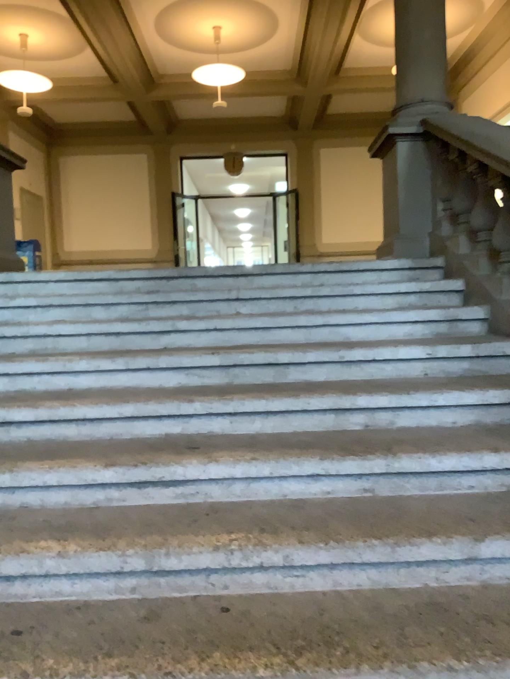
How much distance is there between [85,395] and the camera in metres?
2.39

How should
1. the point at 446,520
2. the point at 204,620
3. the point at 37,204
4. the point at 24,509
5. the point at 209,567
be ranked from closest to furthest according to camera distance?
1. the point at 204,620
2. the point at 209,567
3. the point at 446,520
4. the point at 24,509
5. the point at 37,204

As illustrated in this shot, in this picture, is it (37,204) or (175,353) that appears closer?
(175,353)

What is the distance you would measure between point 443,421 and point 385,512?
22.5 inches

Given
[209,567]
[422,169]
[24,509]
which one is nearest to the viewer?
[209,567]

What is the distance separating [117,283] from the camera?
3.57m

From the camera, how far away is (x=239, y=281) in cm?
349

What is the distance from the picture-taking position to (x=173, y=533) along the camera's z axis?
1.70 m

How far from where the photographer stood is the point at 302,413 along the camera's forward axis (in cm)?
227

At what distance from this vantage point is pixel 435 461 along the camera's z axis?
1930mm

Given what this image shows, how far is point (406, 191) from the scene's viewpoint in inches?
157

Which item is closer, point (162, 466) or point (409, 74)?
point (162, 466)

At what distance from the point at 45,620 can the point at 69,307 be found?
1.96m

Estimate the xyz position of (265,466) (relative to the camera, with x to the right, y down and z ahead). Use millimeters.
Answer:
(40, 460, 1941)

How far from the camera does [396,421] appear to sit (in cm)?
221

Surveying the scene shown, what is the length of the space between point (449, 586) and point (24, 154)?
4356mm

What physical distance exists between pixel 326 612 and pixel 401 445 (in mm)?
682

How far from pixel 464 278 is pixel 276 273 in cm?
109

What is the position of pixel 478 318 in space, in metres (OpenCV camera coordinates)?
(1.13, -0.07, 2.87)

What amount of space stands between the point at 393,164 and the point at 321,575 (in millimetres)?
3154

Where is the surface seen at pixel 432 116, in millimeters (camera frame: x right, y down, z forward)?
(1056, -1271, 3359)

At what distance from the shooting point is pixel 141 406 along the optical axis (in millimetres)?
2320

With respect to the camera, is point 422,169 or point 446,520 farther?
point 422,169
